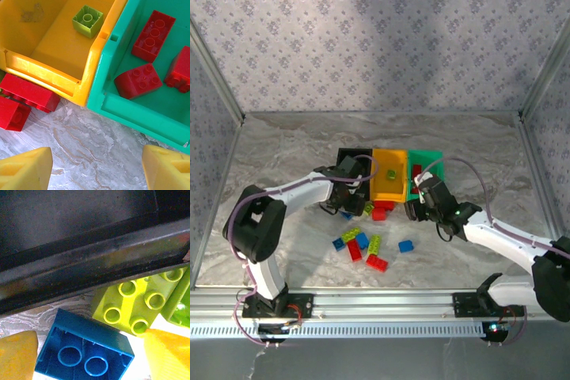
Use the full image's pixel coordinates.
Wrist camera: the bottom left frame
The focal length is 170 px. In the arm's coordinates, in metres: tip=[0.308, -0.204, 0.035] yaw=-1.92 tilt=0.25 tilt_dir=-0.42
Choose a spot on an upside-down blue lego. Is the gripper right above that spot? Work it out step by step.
Upside-down blue lego: at (85, 345)
Where the gripper would land: (90, 339)
Error right in the image ≈ -0.003 m
Error up in the image ≈ -0.010 m
Image right, in the arm's axes = (cos(yaw), sin(yaw)) = (cos(-1.92), sin(-1.92)) = (-0.342, -0.940)
Image up, in the arm's axes = (-sin(yaw), cos(yaw)) = (0.940, -0.342)
Move = error right × image right + error up × image up = -0.003 × (-0.342, -0.940) + (-0.010) × (0.940, -0.342) = (-0.008, 0.006) m
Target = tip + move = (0.308, -0.204) + (-0.008, 0.006) = (0.300, -0.198) m
Distance to move = √((-0.008)² + 0.006²) = 0.010 m
Lined up (within 0.02 m)? 0.010 < 0.02, so yes
